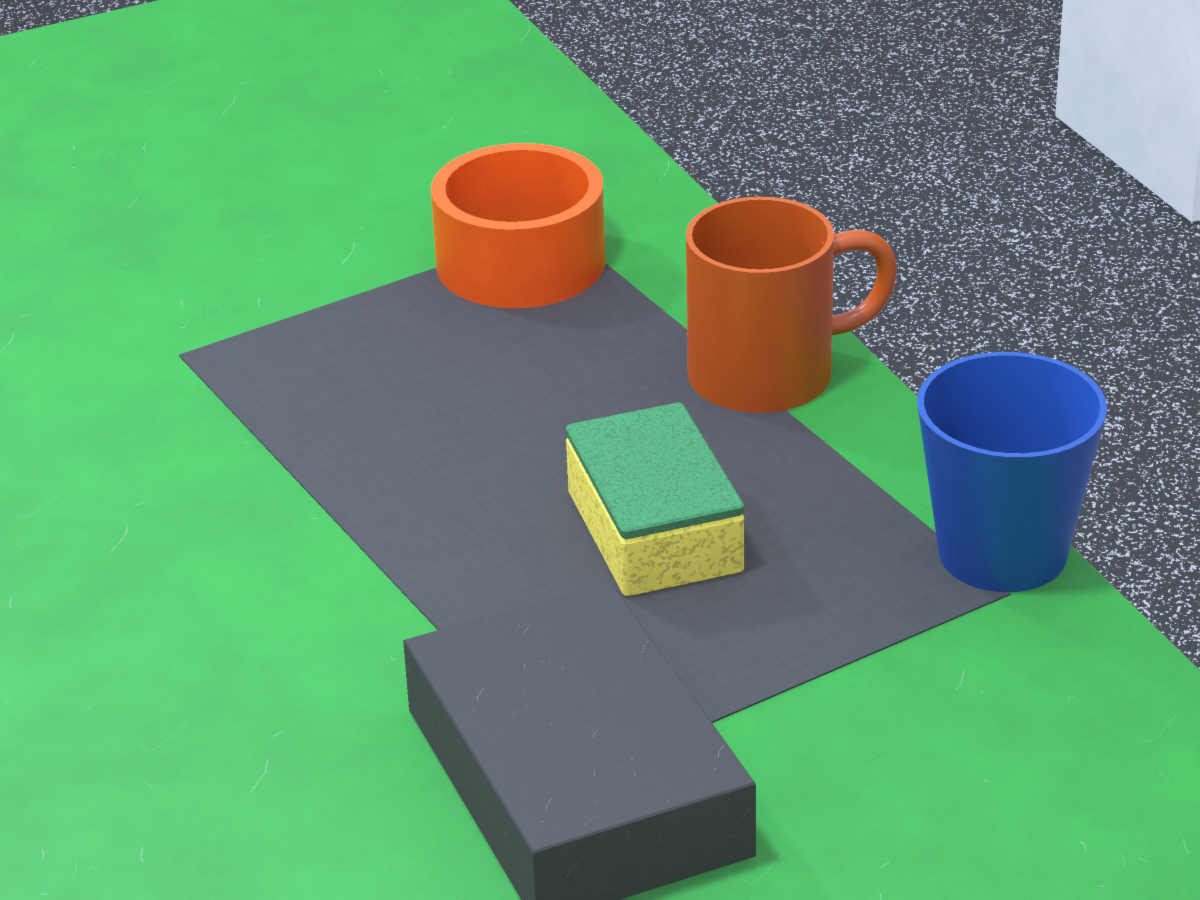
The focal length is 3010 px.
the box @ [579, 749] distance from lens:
4.0 feet.
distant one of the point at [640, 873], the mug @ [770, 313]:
The mug @ [770, 313].
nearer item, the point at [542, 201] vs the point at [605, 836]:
The point at [605, 836].
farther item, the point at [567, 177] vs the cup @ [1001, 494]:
The point at [567, 177].
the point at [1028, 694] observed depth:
4.3 feet.
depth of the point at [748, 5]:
11.0 feet.
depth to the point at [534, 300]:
5.2 feet.
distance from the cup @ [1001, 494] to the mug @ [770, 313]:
0.6 feet.
